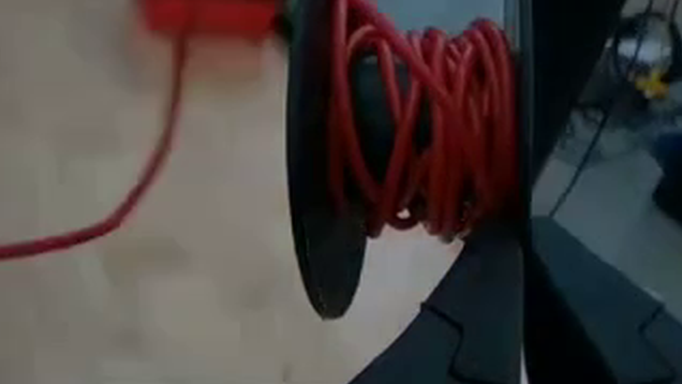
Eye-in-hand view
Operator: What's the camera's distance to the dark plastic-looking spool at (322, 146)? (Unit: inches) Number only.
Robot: 4.4
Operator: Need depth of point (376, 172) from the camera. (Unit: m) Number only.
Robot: 0.114
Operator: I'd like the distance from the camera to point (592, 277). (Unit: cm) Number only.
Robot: 7.7
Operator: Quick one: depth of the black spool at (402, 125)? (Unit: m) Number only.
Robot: 0.109
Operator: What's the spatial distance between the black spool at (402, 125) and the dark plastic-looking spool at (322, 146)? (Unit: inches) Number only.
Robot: 0.5
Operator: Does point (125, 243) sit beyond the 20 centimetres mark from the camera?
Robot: Yep
